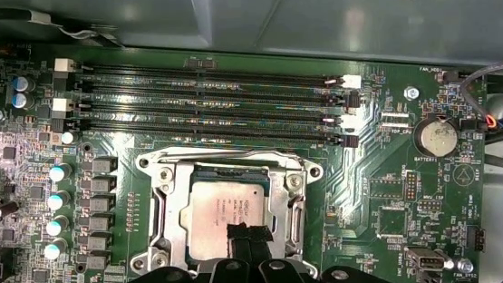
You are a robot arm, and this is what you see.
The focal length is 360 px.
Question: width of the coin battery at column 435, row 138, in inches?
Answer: Maybe 0.9 in.

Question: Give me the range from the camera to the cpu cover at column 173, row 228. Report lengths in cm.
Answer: 19.1 cm, roughly.

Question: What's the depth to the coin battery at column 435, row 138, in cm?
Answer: The coin battery at column 435, row 138 sits about 19.5 cm away.

